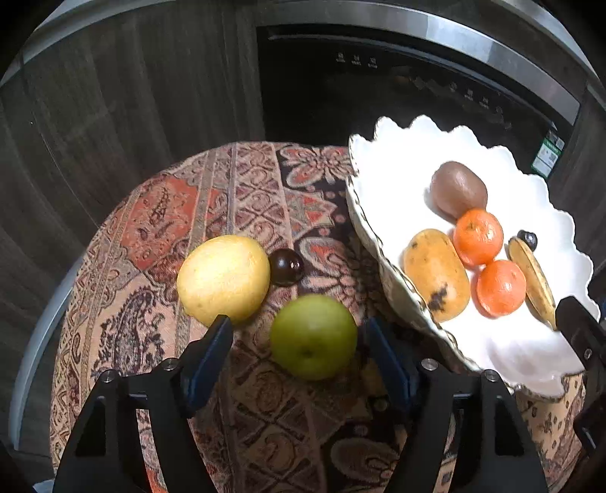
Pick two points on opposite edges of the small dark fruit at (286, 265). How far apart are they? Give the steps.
Physical size ~ 2.6 cm
Edges: (285, 248), (288, 286)
Size in the image = sqrt((288 - 285)**2 + (286 - 248)**2) = 38 px
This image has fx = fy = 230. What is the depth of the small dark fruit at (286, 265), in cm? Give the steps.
Depth = focal length * physical size / size in the image = 230 * 2.6 / 38 = 15.7 cm
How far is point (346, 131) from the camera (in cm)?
39.3
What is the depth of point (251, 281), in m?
0.124
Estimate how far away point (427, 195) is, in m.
0.207
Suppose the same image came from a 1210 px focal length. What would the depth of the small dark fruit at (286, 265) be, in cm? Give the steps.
Depth = focal length * physical size / size in the image = 1210 * 2.6 / 38 = 82.8 cm
